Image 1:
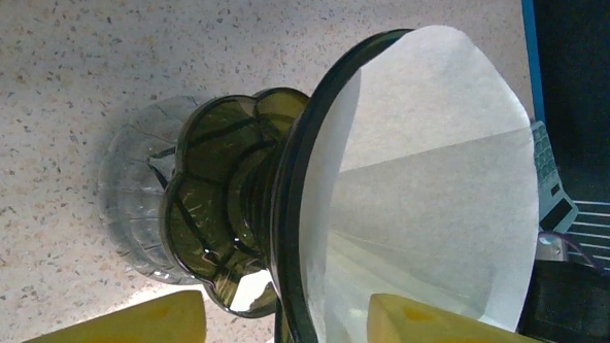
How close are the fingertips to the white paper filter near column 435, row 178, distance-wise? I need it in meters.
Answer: 0.078
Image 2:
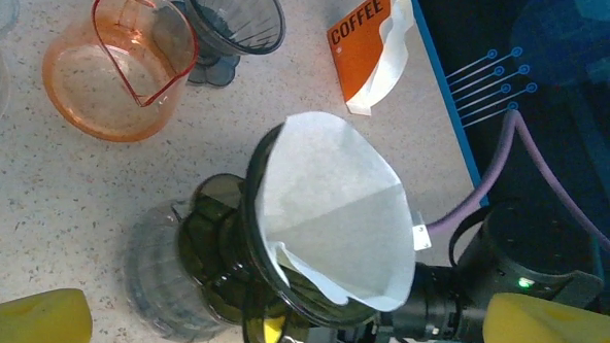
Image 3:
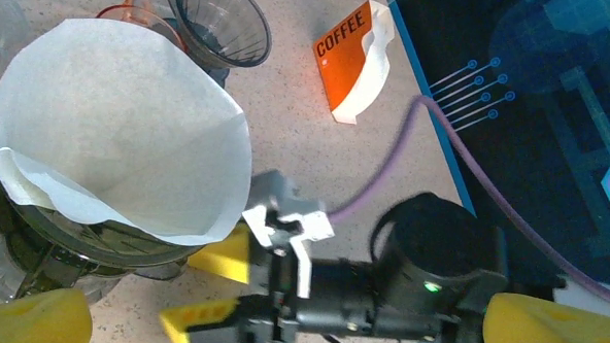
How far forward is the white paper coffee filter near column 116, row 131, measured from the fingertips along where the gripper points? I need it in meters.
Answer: 0.121
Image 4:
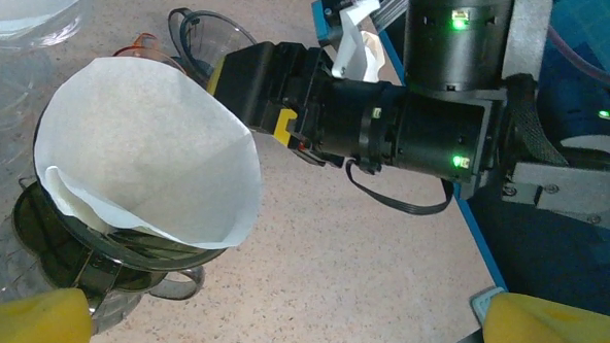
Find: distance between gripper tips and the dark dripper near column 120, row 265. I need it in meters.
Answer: 0.100
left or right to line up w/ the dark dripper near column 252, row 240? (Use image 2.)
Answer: left
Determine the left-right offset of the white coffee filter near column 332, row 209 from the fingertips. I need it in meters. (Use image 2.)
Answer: 0.027 right
